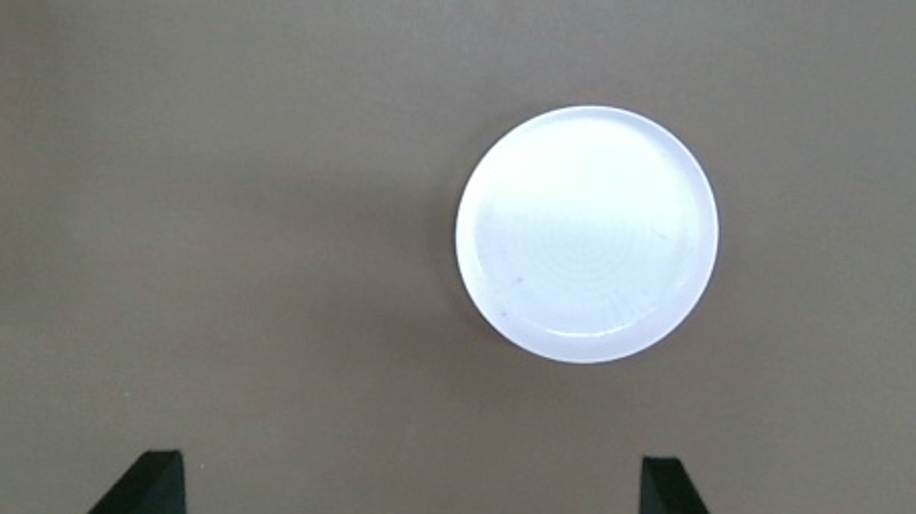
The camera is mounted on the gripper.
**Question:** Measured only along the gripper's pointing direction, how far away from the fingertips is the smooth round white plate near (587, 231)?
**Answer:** 40 cm

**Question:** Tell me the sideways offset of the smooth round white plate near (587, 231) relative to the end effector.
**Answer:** 10 cm right

